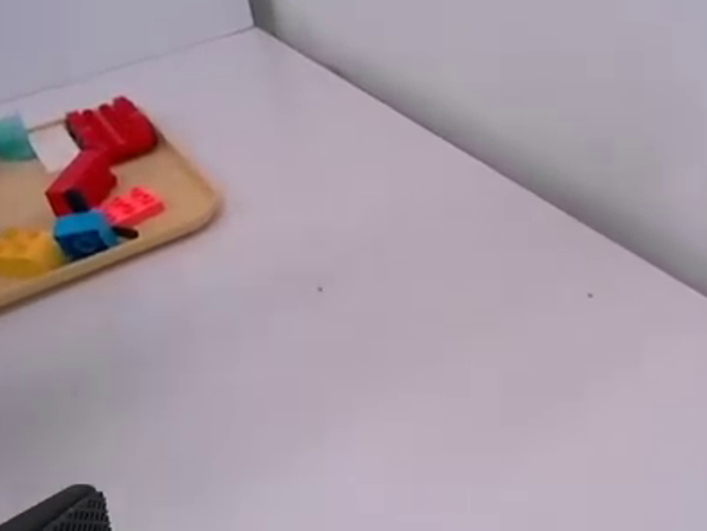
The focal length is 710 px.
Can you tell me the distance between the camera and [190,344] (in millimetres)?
452

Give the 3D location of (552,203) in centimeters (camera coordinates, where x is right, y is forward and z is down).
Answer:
(15.9, 55.0, -5.0)

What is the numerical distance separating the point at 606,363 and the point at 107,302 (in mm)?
328

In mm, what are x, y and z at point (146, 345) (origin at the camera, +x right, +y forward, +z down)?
(-126, 457, 50)

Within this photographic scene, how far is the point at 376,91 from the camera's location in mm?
741

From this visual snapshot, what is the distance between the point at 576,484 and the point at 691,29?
0.845 ft

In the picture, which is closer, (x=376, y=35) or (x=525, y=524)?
(x=525, y=524)

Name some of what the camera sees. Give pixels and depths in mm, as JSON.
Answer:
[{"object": "wooden tray", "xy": [190, 208], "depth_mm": 573}]

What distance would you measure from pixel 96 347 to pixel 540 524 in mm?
293

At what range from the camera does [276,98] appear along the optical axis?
2.388 ft

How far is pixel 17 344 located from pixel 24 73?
1.437 feet

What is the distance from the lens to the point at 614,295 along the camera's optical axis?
0.426m

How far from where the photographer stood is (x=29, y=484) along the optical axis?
385 mm

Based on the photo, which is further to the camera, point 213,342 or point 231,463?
point 213,342

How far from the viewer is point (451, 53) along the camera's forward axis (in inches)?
23.41

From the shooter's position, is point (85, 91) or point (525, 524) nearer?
point (525, 524)

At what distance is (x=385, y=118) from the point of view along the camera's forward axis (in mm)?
664

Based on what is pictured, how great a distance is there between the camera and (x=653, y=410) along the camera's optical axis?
13.88 inches
